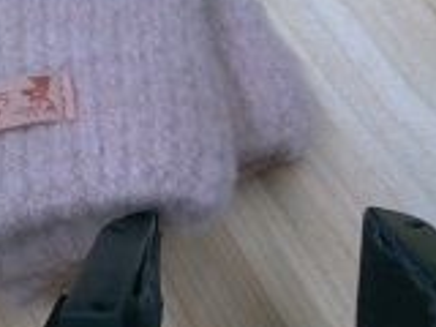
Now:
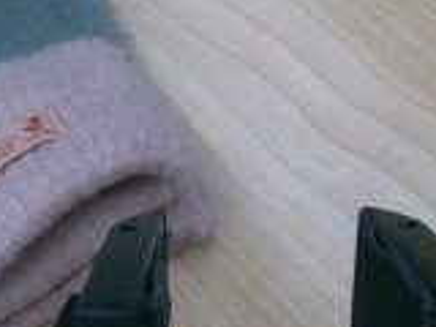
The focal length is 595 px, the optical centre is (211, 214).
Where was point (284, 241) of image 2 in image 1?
[398, 180]
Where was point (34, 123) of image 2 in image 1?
moved
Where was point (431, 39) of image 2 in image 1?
out of view
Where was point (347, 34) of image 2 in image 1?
out of view
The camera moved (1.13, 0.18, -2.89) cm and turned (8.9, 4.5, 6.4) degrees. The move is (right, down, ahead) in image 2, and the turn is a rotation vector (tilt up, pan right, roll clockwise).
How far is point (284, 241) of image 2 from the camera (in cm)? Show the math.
In image 1: (398, 180)
Lens distortion: small
Corrected for the turn = (398, 180) rotated by (-8.9, -4.5, -6.4) degrees = (348, 255)
Parallax in x = 348 - 284 = 64 px
Pixels from centre = 348 - 211 = 137 px
Depth = (focal length * move right - pixels from centre * move ahead) / parallax = (595 * 1.13 - 137 * (-2.89)) / 64 = (672.35 - (-395.93)) / 64 = 1068.28 / 64 = 16.7 cm
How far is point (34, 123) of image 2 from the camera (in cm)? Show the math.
In image 1: it moved, so can't triangulate
Estimated depth: about 13.8 cm
